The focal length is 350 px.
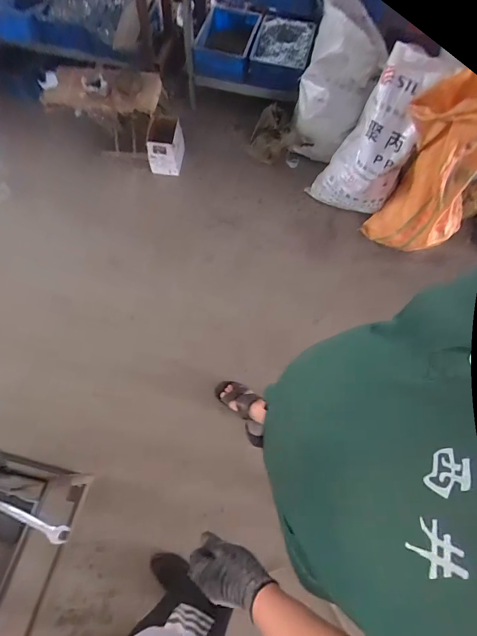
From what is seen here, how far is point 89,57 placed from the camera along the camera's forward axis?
223.7 centimetres

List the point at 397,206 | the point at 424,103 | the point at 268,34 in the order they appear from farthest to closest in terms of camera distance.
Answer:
1. the point at 268,34
2. the point at 397,206
3. the point at 424,103

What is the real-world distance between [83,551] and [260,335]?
50.37 inches

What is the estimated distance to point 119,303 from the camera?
2041 millimetres

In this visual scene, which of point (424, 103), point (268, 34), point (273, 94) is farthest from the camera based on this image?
point (273, 94)

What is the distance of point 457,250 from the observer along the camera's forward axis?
1.778m

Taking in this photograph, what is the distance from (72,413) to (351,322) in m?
1.578

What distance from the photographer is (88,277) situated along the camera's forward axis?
2.113 meters

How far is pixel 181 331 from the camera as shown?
202.3cm

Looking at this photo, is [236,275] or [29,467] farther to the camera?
[236,275]

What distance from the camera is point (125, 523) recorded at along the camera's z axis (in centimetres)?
139.8

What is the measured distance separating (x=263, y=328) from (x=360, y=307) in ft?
1.896

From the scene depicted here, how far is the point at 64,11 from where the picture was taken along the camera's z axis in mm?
2025

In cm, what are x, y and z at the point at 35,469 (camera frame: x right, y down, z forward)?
(-75.4, 56.2, 131.6)

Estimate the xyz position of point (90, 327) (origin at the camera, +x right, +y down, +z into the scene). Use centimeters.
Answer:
(-83.4, 5.4, 199.3)

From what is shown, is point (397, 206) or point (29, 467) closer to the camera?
point (29, 467)

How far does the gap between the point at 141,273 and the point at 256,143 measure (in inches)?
37.98

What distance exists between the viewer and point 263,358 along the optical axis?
209.4cm

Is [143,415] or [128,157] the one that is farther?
[128,157]

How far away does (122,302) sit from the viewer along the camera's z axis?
6.714ft

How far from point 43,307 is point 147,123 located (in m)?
1.198

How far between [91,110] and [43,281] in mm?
976

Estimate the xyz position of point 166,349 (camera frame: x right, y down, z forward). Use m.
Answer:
(-0.407, 0.179, 2.009)
